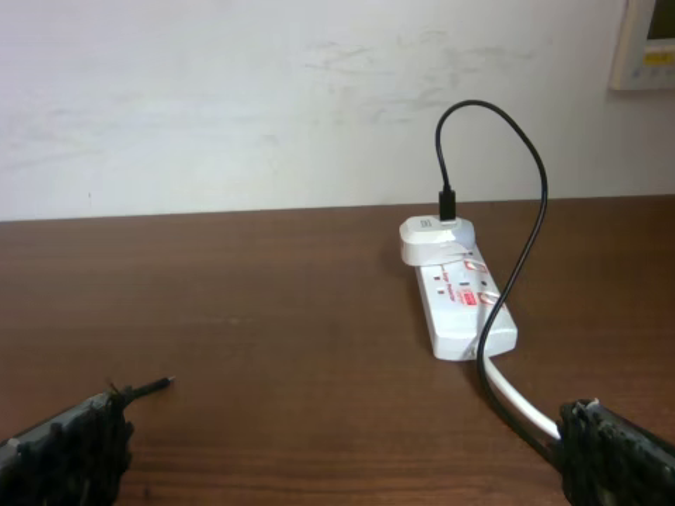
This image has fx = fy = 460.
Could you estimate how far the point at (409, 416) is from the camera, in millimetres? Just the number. 308
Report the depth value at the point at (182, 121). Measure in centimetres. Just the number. 57.8
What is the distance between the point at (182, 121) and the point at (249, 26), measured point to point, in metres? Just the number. 0.145
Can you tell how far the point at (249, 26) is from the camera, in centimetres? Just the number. 52.3
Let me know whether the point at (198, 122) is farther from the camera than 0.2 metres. yes
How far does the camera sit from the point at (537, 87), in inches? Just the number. 21.5
